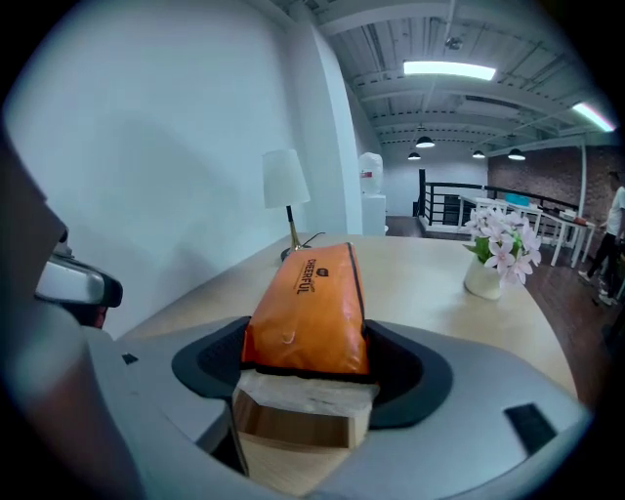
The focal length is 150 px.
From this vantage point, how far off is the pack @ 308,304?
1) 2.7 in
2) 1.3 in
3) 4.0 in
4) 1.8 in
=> 3
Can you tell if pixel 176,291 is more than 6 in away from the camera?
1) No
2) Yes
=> 2
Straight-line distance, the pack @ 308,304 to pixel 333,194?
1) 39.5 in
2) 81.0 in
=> 1
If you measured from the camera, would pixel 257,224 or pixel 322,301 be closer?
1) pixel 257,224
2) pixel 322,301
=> 2
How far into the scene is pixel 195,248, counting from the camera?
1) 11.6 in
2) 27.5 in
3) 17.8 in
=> 3
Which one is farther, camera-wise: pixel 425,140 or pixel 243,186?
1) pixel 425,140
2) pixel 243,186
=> 1
